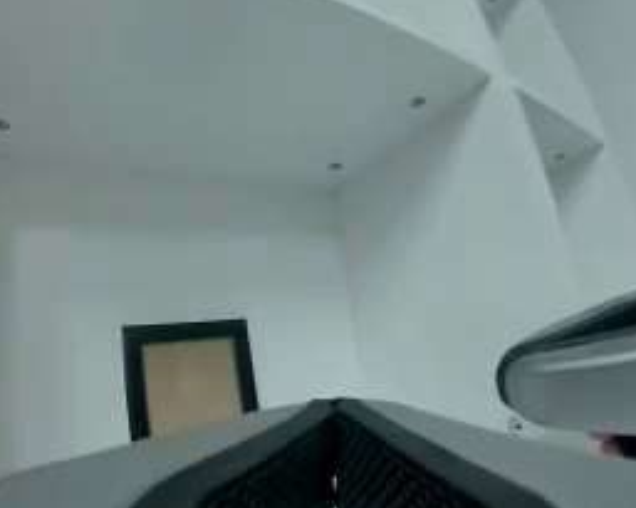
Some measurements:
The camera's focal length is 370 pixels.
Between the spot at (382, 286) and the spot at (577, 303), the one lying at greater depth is the spot at (382, 286).
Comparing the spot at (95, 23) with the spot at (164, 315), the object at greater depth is the spot at (164, 315).
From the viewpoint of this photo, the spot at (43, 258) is 29 cm away.
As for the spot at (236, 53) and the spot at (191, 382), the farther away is the spot at (191, 382).
